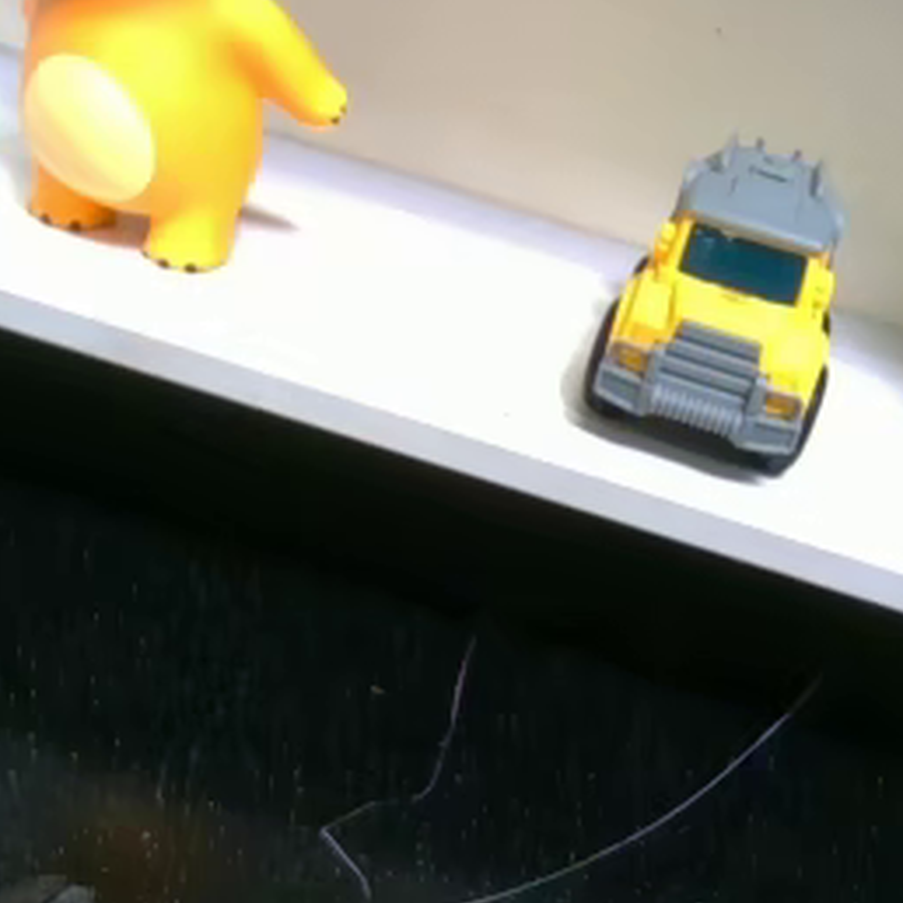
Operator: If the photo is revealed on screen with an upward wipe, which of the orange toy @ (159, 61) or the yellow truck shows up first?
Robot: The yellow truck
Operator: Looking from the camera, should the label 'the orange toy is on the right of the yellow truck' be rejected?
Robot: Yes
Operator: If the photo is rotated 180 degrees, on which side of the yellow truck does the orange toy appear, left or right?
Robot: Right
